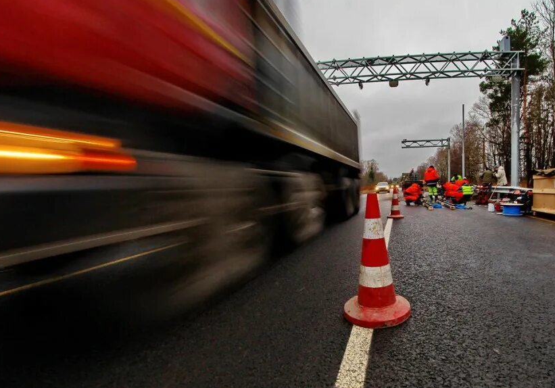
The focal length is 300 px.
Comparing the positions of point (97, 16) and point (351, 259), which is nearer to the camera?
point (97, 16)

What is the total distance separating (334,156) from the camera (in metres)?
7.06

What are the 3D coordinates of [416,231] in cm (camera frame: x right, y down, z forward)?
(303, 83, 636)

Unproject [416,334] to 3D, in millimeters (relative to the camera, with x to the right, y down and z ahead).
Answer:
(1006, 1021, 2092)

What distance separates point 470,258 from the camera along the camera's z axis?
4058 mm

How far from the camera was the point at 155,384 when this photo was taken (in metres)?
1.64

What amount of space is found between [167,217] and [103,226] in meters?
0.52

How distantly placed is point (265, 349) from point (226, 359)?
26cm

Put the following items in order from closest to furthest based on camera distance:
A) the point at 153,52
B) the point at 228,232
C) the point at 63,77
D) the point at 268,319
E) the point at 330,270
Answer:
the point at 63,77 → the point at 153,52 → the point at 268,319 → the point at 228,232 → the point at 330,270

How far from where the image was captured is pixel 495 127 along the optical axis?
32097 millimetres

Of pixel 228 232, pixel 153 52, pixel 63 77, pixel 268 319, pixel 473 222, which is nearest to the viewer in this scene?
pixel 63 77

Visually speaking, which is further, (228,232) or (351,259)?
(351,259)

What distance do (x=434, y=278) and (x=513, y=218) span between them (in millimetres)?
7017

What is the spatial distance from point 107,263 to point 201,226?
1792 millimetres

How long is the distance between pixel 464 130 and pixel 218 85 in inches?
1423

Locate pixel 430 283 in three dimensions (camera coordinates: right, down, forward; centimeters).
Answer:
(165, 97, 312)

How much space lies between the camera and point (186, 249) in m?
2.55

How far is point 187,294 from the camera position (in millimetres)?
2642

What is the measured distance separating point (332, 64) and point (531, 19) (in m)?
17.4

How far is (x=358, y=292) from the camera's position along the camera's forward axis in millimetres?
2538

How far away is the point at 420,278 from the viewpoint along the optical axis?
3.29 metres

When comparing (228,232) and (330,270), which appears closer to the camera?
(228,232)

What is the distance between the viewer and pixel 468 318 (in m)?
2.30
